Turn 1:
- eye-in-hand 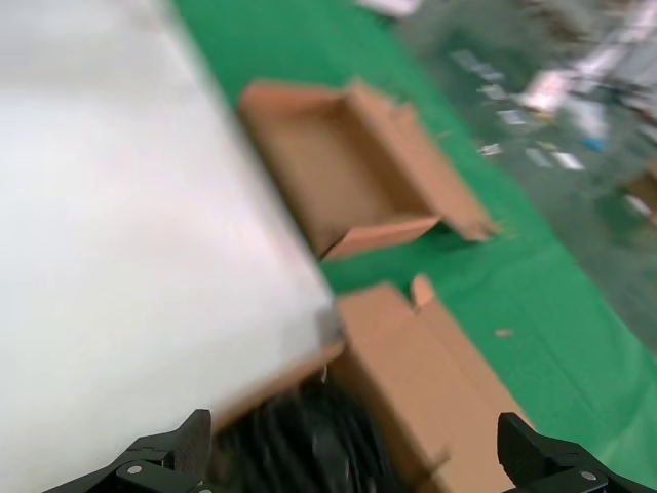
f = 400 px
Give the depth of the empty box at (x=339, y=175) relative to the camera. Roughly 0.57 m from the viewpoint.
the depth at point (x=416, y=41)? Somewhere near 3.28 m.
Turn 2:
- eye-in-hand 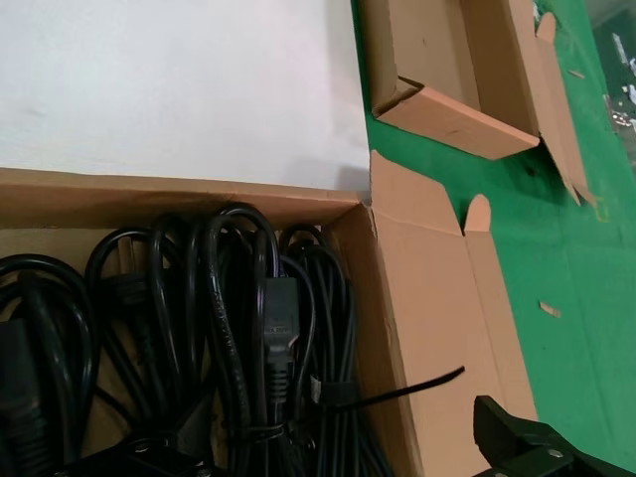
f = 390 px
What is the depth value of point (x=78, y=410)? That's 0.14 m.
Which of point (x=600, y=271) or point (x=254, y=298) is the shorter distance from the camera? That would be point (x=254, y=298).
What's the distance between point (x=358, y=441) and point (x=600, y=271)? Close to 0.47 m.
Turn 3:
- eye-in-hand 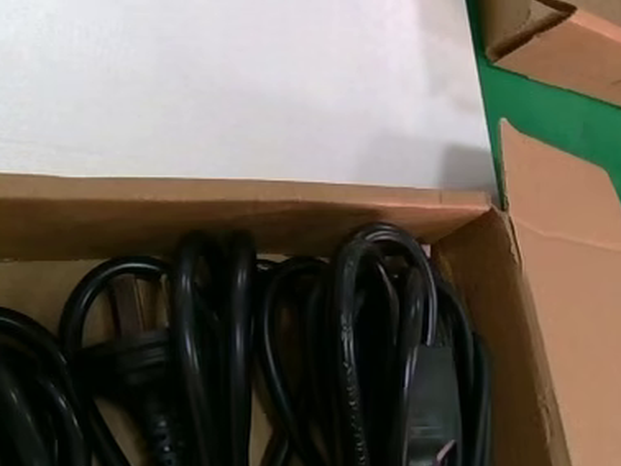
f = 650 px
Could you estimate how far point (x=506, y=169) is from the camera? 0.24 m.
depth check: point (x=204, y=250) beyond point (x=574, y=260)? No.
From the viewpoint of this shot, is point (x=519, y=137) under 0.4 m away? Yes.
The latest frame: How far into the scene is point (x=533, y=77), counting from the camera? The camera is 0.35 m from point (x=533, y=77).
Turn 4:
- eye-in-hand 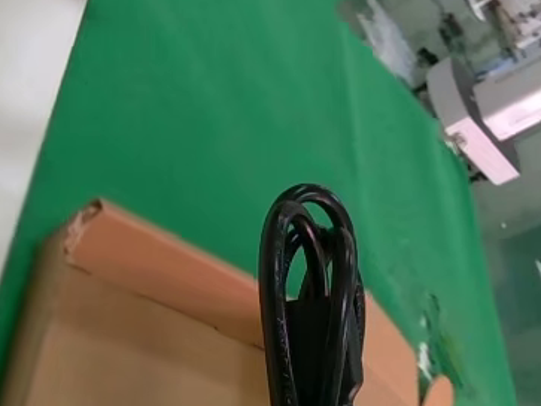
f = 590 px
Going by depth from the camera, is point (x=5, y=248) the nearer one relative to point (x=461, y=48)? Yes.
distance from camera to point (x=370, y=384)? 0.37 m, roughly.
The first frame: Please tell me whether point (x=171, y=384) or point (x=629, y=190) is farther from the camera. The more distant is point (x=629, y=190).
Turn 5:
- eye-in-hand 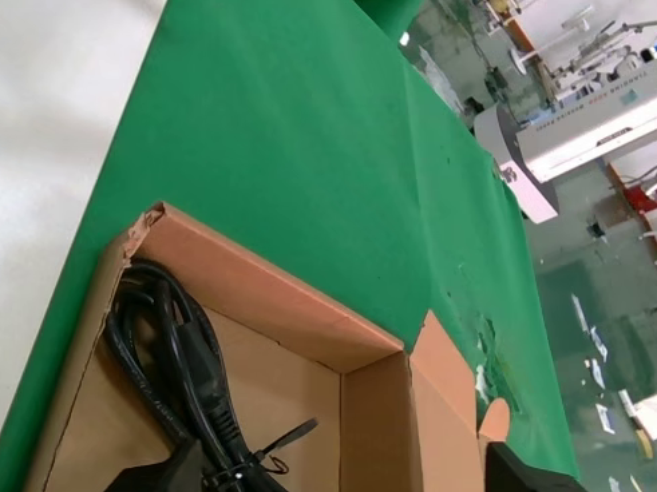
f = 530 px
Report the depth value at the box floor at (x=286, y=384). I'd estimate 0.30 m.
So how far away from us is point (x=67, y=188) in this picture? Approximately 0.25 m.
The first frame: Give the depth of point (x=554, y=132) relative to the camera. Its depth is about 3.59 m.
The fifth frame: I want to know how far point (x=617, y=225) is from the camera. About 5.43 m.
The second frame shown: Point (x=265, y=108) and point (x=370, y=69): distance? The distance is about 0.12 m.
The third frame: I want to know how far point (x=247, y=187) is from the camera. Looks like 0.17 m.
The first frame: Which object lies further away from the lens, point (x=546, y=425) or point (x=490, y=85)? Farther: point (x=490, y=85)
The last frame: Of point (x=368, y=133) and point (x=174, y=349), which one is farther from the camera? Point (x=368, y=133) is farther.
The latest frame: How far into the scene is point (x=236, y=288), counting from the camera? 0.27 m.
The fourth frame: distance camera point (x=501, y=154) I'd estimate 2.92 m.
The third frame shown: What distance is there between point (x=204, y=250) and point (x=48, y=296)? Estimated: 0.05 m.
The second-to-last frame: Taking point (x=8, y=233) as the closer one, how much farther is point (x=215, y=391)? The gap is 0.05 m.
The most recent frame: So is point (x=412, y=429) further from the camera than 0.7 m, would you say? No.
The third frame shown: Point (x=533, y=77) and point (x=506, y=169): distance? Estimated: 0.13 m.
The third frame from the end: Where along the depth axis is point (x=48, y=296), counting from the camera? The depth is 0.19 m.
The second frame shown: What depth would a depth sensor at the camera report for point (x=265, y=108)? It's 0.27 m away.
